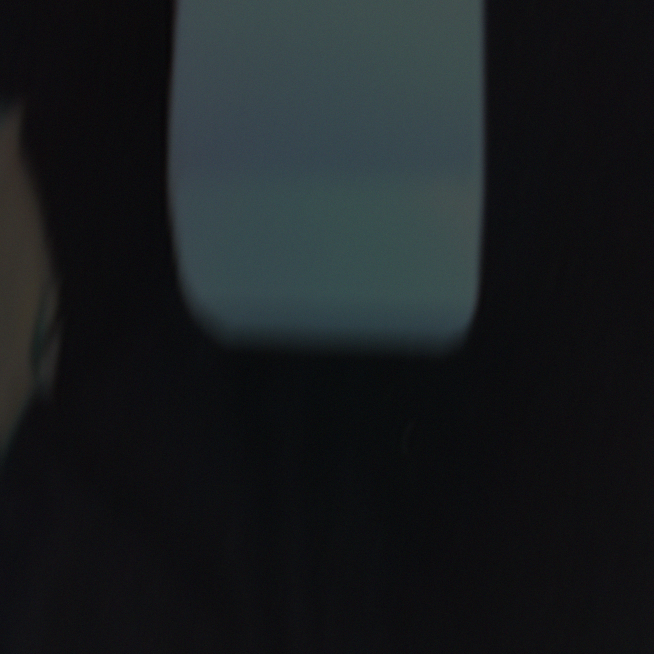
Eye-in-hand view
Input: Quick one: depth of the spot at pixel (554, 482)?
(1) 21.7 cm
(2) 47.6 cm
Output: (1)
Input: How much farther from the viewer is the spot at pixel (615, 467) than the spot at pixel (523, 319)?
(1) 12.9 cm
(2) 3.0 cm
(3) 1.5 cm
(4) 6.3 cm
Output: (2)
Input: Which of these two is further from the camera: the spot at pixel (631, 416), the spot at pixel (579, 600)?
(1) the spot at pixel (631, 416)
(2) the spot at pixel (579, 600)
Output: (2)
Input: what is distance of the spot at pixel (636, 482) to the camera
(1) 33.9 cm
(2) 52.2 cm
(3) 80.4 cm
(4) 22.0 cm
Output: (4)
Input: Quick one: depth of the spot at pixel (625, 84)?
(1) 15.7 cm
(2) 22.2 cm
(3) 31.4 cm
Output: (1)
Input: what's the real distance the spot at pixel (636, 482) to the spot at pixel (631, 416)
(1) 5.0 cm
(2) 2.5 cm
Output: (2)
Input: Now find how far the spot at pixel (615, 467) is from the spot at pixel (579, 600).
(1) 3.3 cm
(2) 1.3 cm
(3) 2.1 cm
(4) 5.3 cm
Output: (4)
